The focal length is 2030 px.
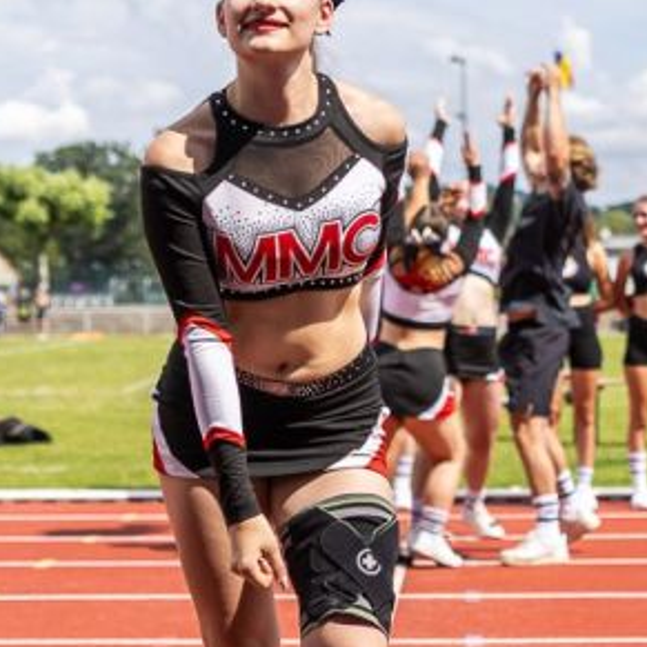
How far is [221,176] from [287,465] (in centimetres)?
63

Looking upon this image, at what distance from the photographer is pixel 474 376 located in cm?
1142

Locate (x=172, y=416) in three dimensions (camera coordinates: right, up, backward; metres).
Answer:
(-0.32, -0.20, -4.36)

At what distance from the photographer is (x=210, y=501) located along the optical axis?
429 cm

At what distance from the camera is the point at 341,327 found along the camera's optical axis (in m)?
4.37

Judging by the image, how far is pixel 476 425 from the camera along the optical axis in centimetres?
1165

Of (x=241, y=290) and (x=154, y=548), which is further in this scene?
(x=154, y=548)

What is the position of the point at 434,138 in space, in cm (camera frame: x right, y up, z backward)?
(43, 72, -791)

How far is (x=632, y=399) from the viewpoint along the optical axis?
46.2 feet

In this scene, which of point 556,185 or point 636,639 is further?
point 556,185

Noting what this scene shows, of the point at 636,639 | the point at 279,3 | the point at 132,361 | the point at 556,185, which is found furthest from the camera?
the point at 132,361

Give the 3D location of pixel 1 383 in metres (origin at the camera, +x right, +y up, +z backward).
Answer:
(-5.28, -0.98, -33.24)

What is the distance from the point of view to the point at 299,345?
4.32m

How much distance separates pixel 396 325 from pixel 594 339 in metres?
3.21

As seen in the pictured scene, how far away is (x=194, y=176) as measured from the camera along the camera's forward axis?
4192 millimetres

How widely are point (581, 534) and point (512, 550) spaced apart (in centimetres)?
96

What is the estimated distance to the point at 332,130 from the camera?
4.30m

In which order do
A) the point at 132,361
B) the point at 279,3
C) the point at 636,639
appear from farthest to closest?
the point at 132,361
the point at 636,639
the point at 279,3

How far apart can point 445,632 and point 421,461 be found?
6.89 ft

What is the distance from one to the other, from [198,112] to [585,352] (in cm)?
886

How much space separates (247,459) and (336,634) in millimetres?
417

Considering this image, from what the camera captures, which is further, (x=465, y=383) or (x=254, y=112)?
(x=465, y=383)

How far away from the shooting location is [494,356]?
11393mm
